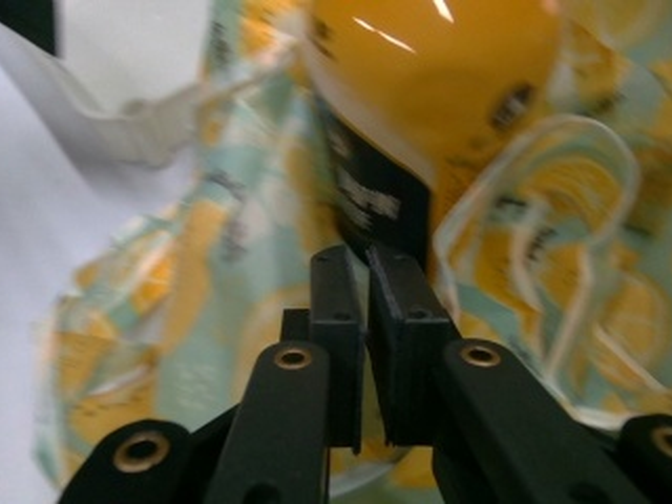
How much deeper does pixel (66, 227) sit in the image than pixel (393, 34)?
about 17.0 cm
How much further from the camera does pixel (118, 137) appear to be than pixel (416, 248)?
about 13.7 cm
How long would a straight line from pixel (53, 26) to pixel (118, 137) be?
about 9.8 cm
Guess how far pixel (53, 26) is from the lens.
about 15.4 cm
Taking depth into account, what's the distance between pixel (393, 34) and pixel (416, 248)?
about 5.2 cm
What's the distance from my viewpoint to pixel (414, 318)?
about 7.9 cm
